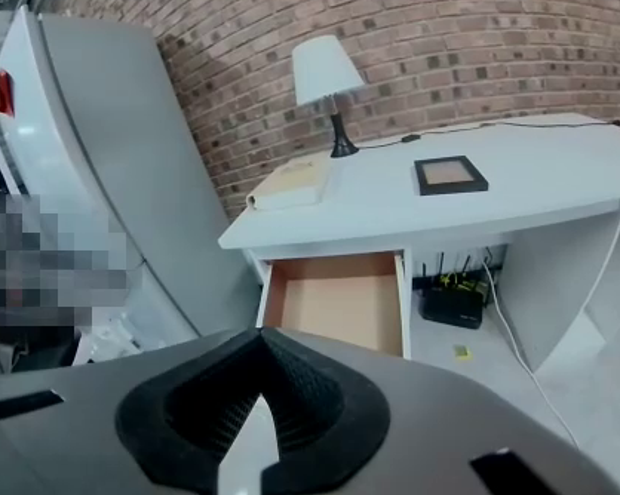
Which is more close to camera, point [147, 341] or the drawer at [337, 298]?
The drawer at [337, 298] is nearer the lens.
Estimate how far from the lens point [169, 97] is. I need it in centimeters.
That's 66.1 cm.
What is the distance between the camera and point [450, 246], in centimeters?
Close to 91.2 cm.
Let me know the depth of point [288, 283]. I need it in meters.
Maybe 0.607 m.
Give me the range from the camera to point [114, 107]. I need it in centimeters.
43.7 cm, roughly.
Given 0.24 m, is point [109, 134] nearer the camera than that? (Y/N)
N
